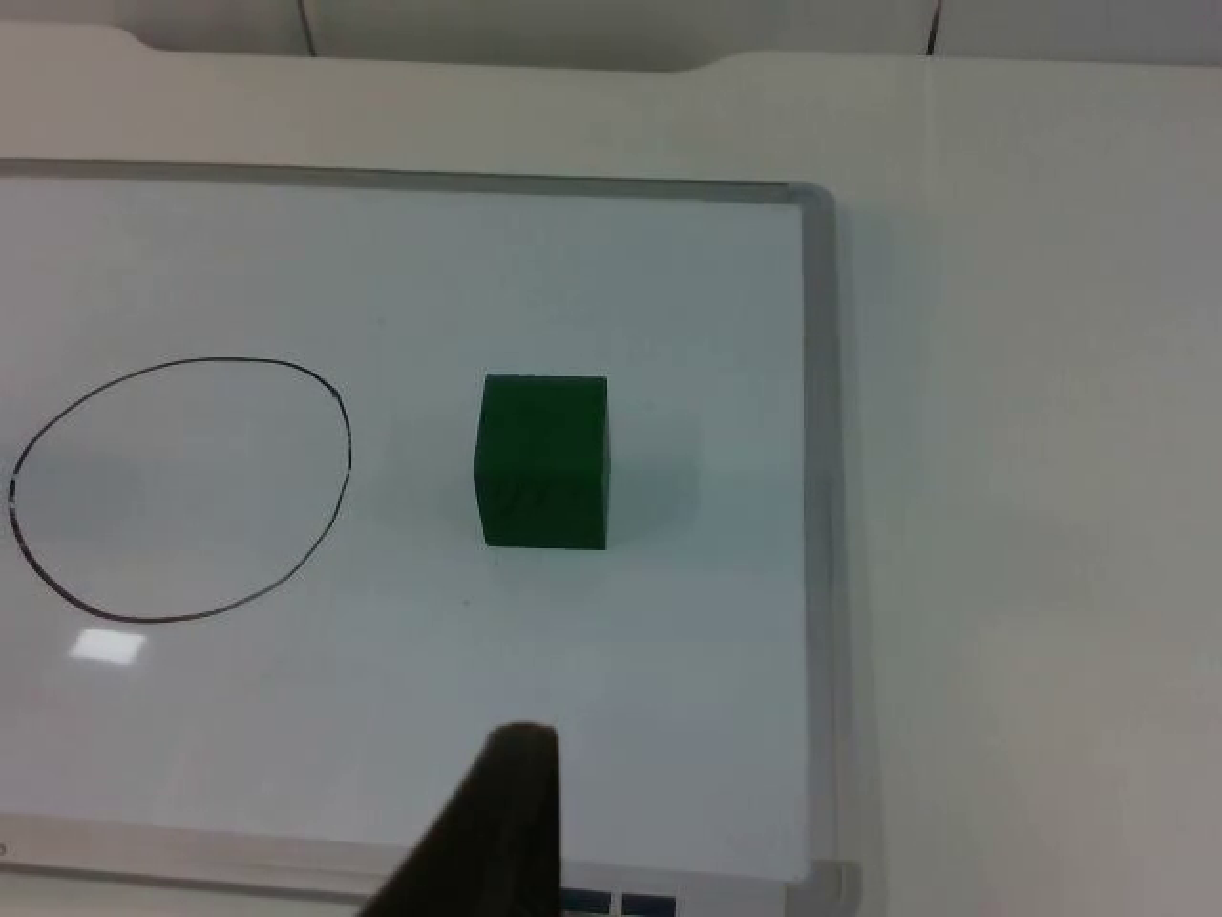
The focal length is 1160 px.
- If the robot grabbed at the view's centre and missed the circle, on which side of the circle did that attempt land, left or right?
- Right.
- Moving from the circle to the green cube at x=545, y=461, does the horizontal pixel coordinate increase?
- Yes.
